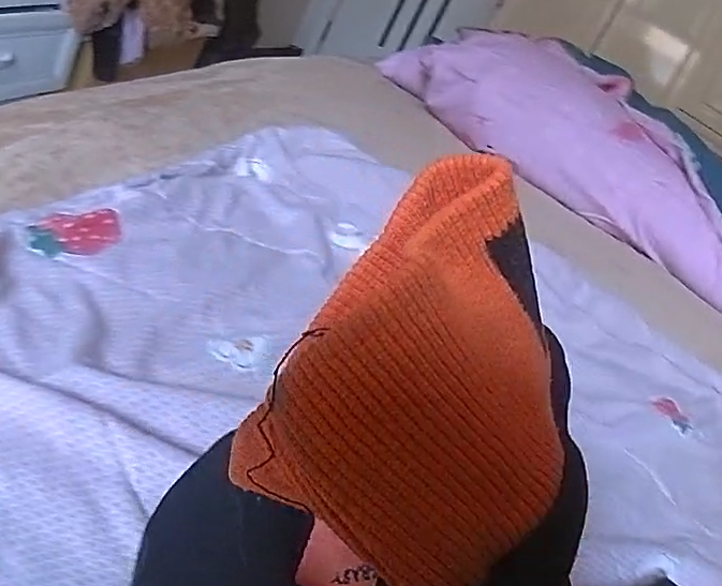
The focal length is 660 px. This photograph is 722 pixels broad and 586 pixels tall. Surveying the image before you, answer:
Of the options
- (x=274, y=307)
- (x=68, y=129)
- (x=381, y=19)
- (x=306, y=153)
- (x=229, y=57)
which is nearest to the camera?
(x=274, y=307)

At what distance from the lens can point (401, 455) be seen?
0.313 ft

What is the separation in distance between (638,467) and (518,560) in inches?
16.14

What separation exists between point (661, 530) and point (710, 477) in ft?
0.380

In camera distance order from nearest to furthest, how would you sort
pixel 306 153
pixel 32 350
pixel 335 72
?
1. pixel 32 350
2. pixel 306 153
3. pixel 335 72

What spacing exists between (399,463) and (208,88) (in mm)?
819

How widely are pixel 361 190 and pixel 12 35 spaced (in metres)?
1.066

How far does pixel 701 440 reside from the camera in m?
0.522

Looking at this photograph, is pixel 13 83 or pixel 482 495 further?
pixel 13 83

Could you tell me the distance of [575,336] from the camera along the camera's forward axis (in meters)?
0.578

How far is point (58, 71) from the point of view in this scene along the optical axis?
4.493 feet

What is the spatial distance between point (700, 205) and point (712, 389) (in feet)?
1.714

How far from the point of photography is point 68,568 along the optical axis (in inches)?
9.09

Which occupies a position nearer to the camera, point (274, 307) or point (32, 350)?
point (32, 350)

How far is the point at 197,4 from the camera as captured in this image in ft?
6.015

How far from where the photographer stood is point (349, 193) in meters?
0.612

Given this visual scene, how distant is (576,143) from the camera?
109.1 cm

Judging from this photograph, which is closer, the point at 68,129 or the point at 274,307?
the point at 274,307

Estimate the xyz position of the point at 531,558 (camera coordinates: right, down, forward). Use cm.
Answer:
(2.7, 4.2, 9.6)

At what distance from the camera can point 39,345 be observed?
321mm

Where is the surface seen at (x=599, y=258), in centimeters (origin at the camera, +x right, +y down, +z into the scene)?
(34.3, -5.7, 92.2)

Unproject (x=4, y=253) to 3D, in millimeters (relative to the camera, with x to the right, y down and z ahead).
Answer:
(-218, -32, 363)

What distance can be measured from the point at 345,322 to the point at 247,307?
1.075ft
